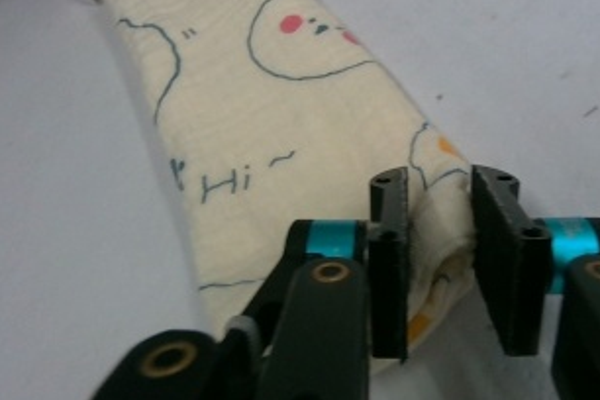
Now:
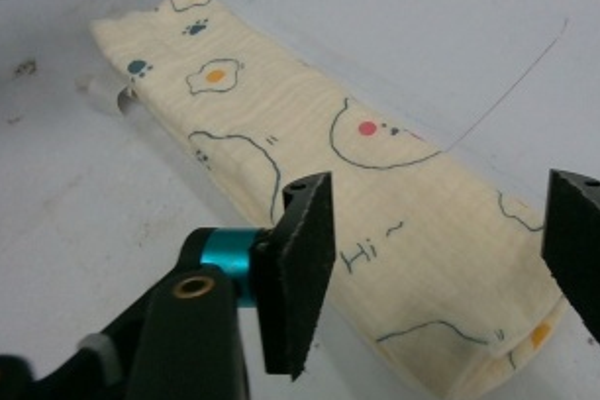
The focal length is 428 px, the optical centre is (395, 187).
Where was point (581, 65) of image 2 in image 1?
out of view
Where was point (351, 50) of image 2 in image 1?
out of view
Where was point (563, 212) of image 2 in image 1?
on the gripper
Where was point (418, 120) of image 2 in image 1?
out of view
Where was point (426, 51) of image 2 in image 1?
out of view
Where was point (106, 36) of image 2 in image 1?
out of view
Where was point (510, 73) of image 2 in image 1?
out of view
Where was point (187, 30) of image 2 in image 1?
out of view
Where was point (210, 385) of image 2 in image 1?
on the gripper
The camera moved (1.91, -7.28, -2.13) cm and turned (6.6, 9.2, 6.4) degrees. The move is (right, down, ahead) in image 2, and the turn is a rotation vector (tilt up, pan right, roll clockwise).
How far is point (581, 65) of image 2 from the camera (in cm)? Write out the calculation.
Match in image 1: out of view, so can't triangulate
Estimated depth ≈ 20.2 cm
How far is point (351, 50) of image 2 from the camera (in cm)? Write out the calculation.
Match in image 1: out of view, so can't triangulate
Estimated depth ≈ 24.2 cm
